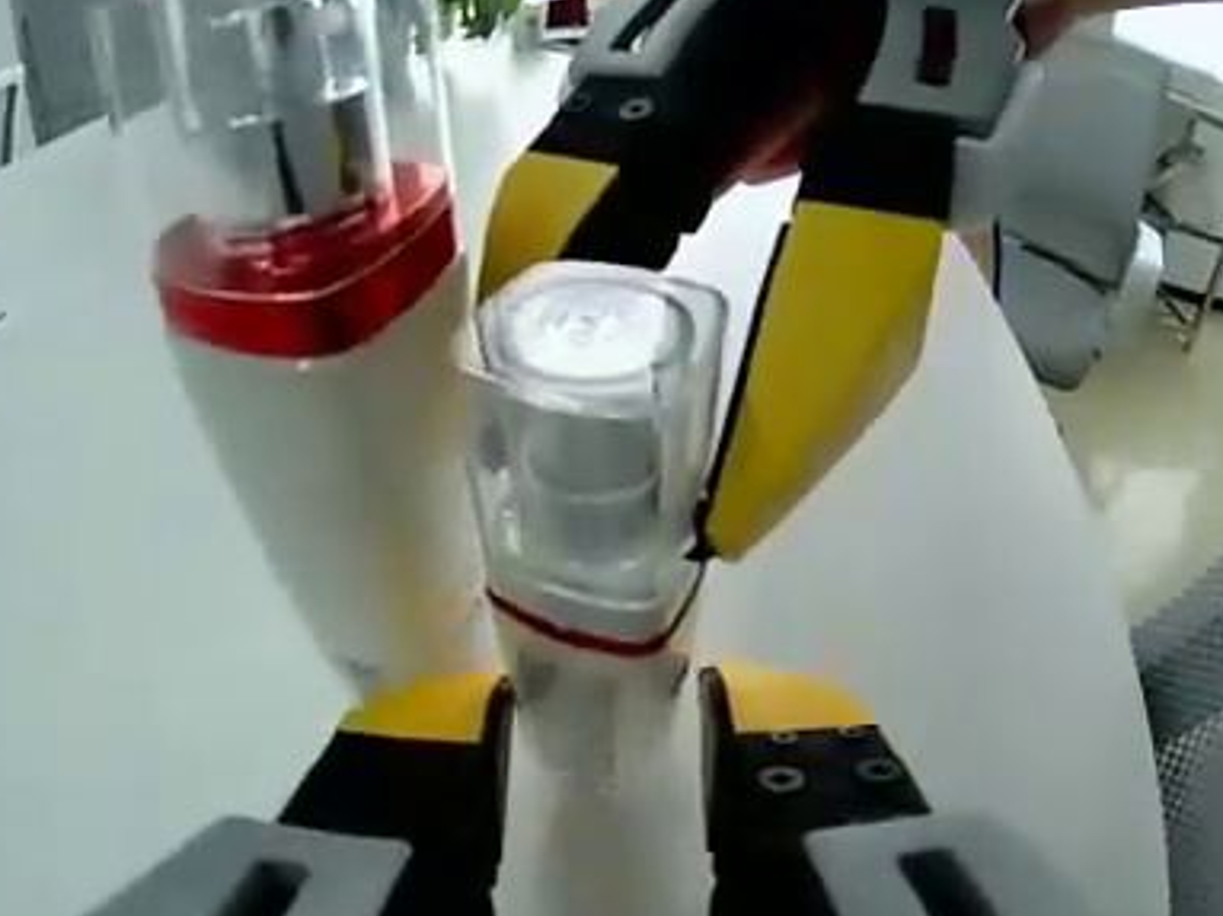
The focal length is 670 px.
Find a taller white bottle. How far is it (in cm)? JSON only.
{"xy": [266, 65], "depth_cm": 6.4}
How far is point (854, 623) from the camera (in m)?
0.172
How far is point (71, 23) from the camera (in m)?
2.246
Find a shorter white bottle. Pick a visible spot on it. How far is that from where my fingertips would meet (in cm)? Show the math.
Where the fingertips would meet: at (567, 623), depth ≈ 12.4 cm
Shorter white bottle: at (592, 368), depth ≈ 7.3 cm
Forward = object depth − fingertip depth = 7.3 − 12.4 = -5.1 cm
Right of the fingertips ≈ 0.4 cm
Down from the fingertips ≈ -5.0 cm
Straight-line distance = √(forward² + right² + down²) = √((-5.1)² + 0.4² + (-5.0)²) = 7.2 cm
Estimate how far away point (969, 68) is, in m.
0.092
